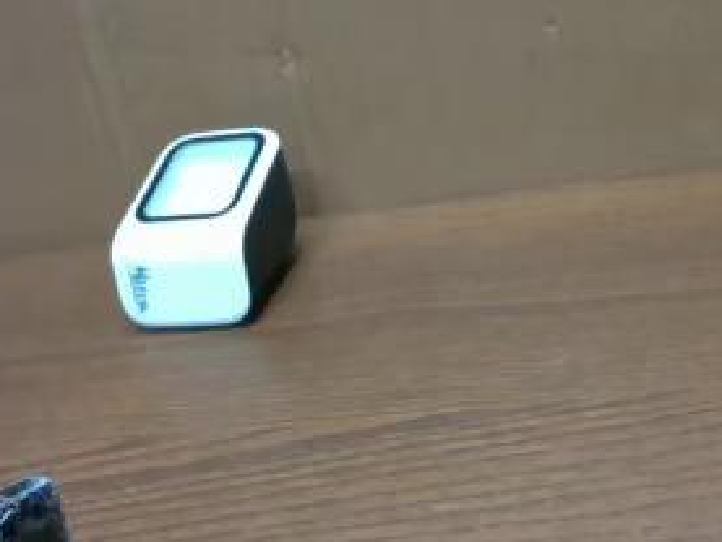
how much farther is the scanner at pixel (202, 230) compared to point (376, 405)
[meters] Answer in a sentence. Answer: The scanner at pixel (202, 230) sits 0.09 m further back.
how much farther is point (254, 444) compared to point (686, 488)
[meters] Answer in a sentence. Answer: Point (254, 444) sits 0.10 m further back.
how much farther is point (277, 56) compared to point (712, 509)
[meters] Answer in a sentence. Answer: Point (277, 56) sits 0.30 m further back.
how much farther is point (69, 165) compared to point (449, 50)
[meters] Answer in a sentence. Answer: Point (69, 165) sits 0.10 m further back.
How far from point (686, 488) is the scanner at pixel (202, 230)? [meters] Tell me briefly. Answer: About 0.31 m, straight-line.
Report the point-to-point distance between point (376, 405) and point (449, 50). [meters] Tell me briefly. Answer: Around 0.28 m.
